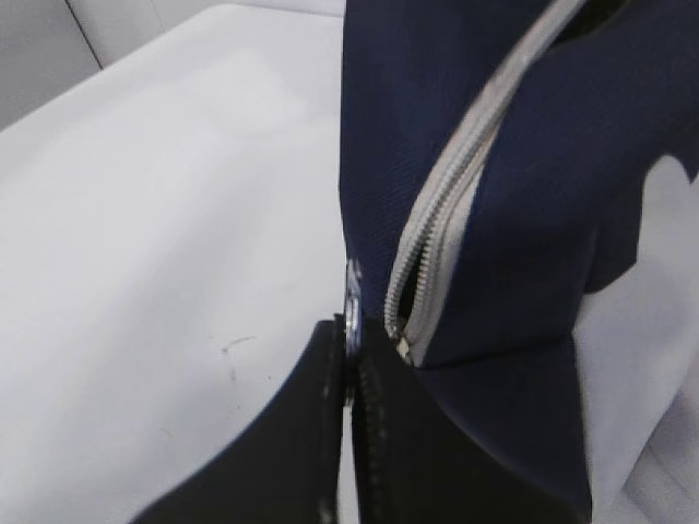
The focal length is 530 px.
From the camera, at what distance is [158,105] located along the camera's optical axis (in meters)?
0.579

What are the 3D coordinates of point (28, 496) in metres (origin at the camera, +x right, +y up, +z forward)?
(-0.172, -0.136, 0.287)

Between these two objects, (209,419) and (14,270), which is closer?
(209,419)

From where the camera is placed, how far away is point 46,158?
0.536 m

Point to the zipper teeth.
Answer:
[459,176]

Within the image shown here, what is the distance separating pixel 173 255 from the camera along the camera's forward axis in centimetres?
39.9

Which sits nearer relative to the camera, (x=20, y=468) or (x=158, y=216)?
(x=20, y=468)

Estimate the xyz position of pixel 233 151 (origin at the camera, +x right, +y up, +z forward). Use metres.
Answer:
(-0.109, 0.083, 0.491)

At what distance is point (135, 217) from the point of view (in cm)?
44.1

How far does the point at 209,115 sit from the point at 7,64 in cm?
71.8

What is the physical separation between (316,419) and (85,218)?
43.5cm

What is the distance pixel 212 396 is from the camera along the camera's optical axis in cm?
30.6

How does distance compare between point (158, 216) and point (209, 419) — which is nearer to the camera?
point (209, 419)

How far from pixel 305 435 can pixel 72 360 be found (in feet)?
1.067

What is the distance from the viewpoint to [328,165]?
451mm

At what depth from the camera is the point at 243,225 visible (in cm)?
41.1

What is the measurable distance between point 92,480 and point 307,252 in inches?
7.24

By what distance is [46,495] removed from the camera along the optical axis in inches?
11.24
